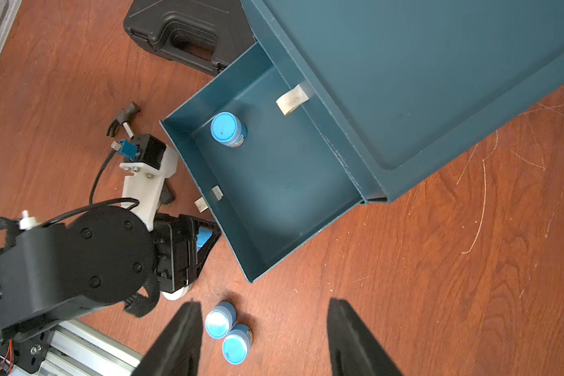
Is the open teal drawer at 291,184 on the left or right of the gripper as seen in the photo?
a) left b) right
b
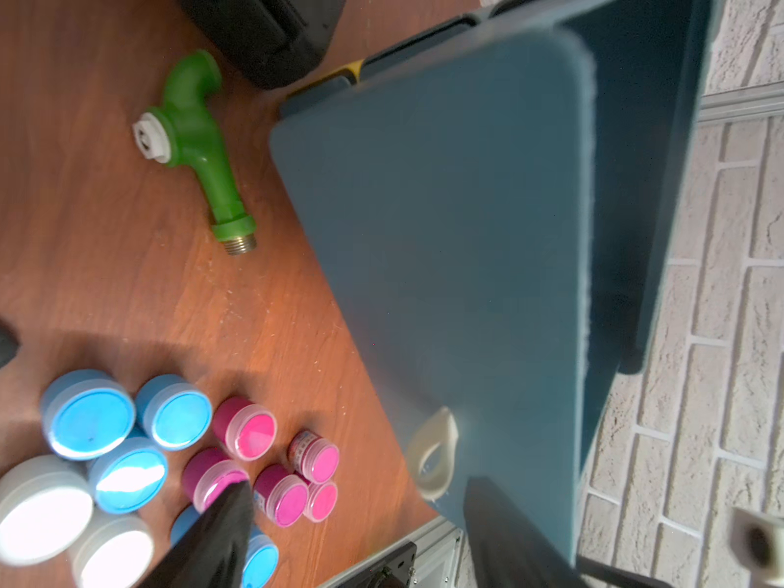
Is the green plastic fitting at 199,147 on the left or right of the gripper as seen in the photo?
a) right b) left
b
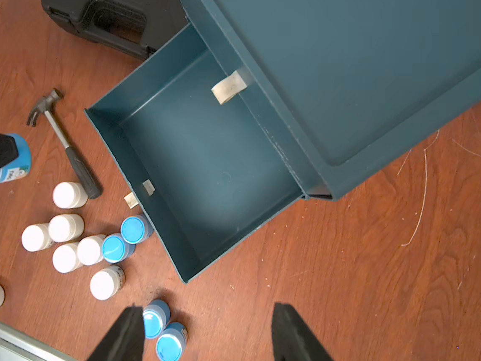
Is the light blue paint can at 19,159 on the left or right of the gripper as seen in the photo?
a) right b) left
b
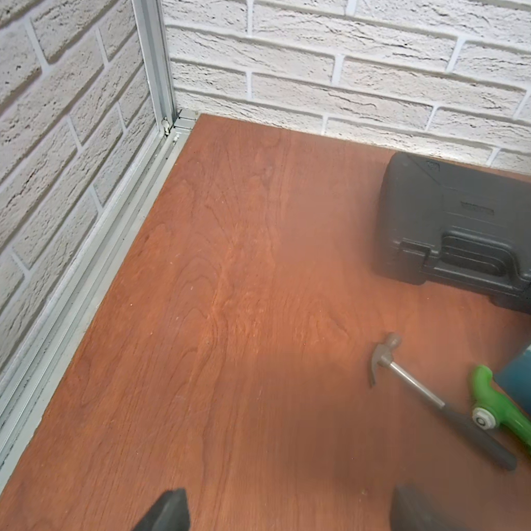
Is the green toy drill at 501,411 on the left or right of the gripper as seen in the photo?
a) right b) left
a
